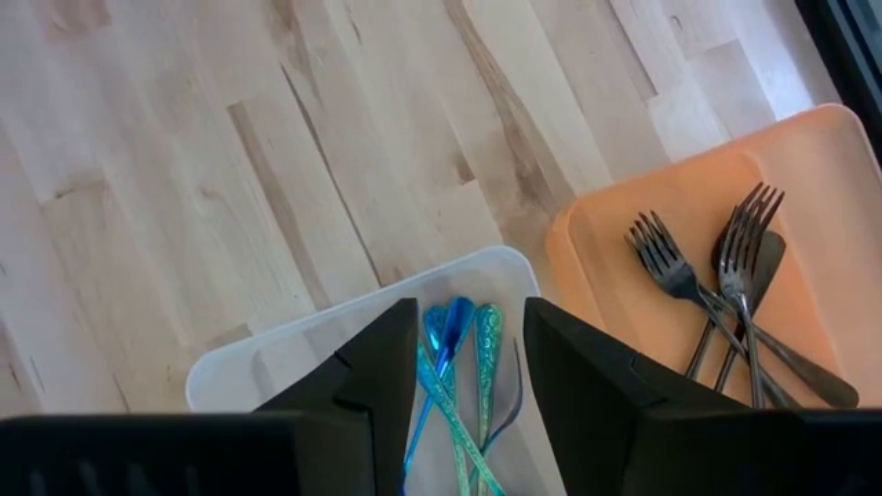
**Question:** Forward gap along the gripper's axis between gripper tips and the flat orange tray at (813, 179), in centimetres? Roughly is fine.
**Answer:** 21

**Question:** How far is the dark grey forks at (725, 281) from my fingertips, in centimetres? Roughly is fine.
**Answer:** 26

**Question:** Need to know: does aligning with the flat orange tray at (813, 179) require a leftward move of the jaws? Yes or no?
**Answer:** no

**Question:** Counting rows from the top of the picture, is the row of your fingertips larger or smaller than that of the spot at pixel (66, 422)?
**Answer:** smaller

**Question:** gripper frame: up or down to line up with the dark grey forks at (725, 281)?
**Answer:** down

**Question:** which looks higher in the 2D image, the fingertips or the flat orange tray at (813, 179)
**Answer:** the flat orange tray at (813, 179)

